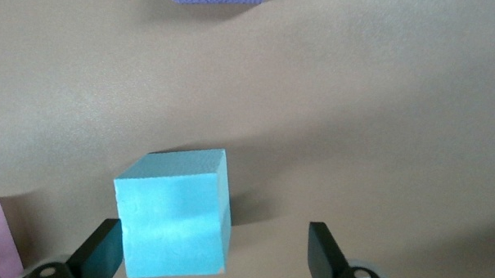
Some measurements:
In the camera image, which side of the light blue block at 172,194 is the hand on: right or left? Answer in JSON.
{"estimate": "right"}

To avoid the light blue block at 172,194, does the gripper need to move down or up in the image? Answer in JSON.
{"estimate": "down"}

